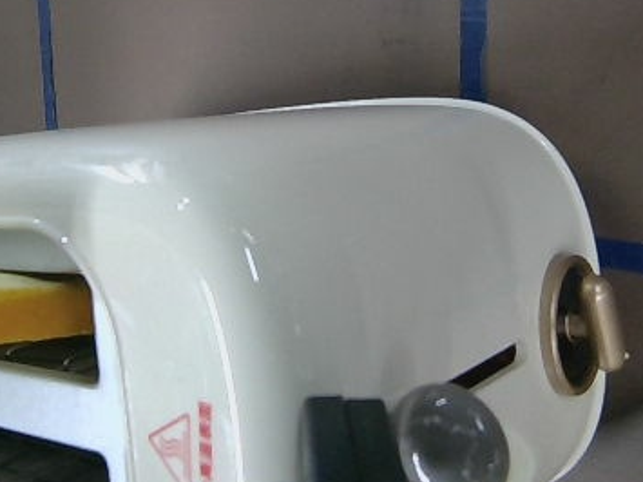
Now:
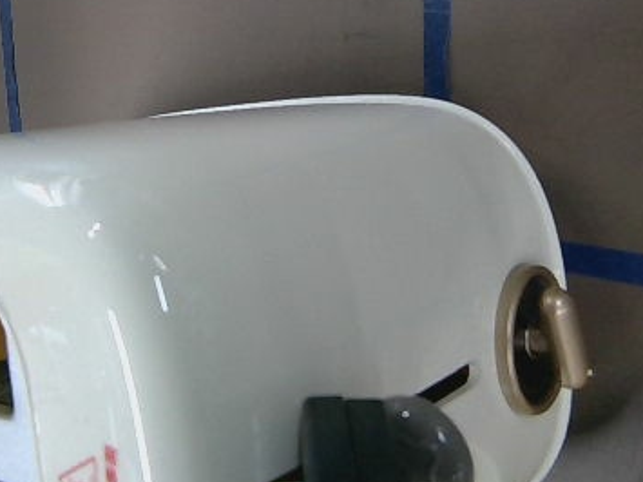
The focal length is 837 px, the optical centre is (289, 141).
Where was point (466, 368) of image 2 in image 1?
[512, 348]
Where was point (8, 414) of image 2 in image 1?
[92, 382]
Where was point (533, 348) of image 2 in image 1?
[573, 333]
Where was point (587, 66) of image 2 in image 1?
[619, 70]
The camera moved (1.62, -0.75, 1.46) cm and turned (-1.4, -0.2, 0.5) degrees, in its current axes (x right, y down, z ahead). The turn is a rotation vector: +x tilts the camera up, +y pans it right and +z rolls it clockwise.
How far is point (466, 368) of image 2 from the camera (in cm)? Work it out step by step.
Match in image 1: (512, 348)
Lens distortion: small
With the camera's turn undone = (512, 348) rotated by (1.4, 0.2, -0.5) degrees = (516, 325)
Shift in x = 516 - 466 = 50 px
Pixels from centre = 516 - 289 = 227 px
Depth = (focal length × move right - pixels from centre × move ahead) / shift = (837 × 1.62 - 227 × 1.46) / 50 = (1355.94 - 331.42) / 50 = 1024.52 / 50 = 20.5 cm
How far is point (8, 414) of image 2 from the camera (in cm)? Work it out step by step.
Match in image 1: (92, 382)
Lens distortion: small
With the camera's turn undone = (92, 382) rotated by (1.4, 0.2, -0.5) degrees = (98, 361)
Shift in x = 98 - 8 = 90 px
Pixels from centre = 98 - 289 = -191 px
Depth = (focal length × move right - pixels from centre × move ahead) / shift = (837 × 1.62 - (-191) × 1.46) / 90 = (1355.94 - (-278.86)) / 90 = 1634.8 / 90 = 18.2 cm
